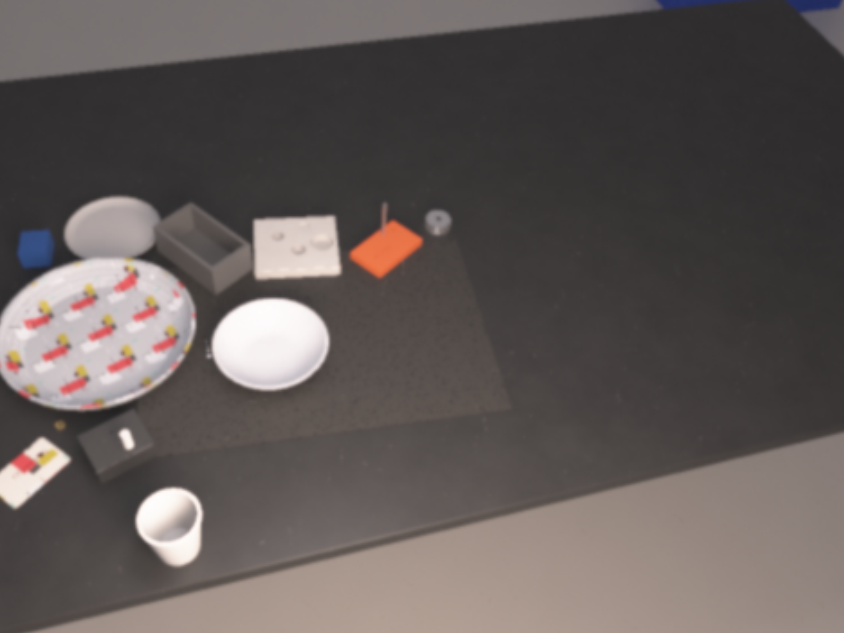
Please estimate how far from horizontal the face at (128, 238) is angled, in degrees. 0
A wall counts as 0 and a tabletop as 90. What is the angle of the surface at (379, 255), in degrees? 89
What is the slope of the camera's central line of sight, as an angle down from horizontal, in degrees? 50
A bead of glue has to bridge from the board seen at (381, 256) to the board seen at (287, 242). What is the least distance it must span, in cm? 2
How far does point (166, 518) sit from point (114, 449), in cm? 12
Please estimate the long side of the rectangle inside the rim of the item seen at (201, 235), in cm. 12
